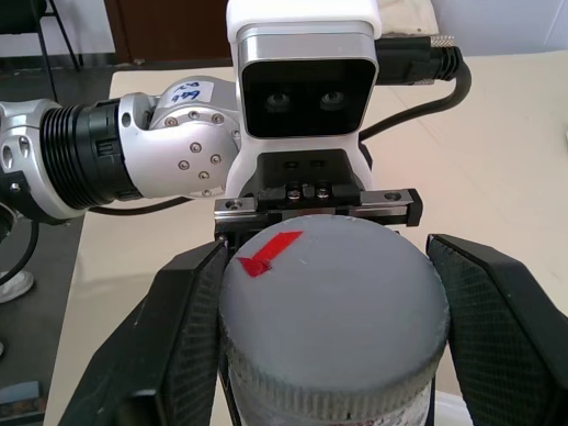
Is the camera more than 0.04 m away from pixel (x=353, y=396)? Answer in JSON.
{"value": true}

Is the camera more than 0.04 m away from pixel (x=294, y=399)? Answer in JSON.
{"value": true}

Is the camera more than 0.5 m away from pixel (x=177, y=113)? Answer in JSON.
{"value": false}

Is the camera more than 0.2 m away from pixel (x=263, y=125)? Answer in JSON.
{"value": false}

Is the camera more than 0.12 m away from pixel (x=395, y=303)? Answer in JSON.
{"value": false}

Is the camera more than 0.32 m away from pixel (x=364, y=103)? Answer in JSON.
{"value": false}

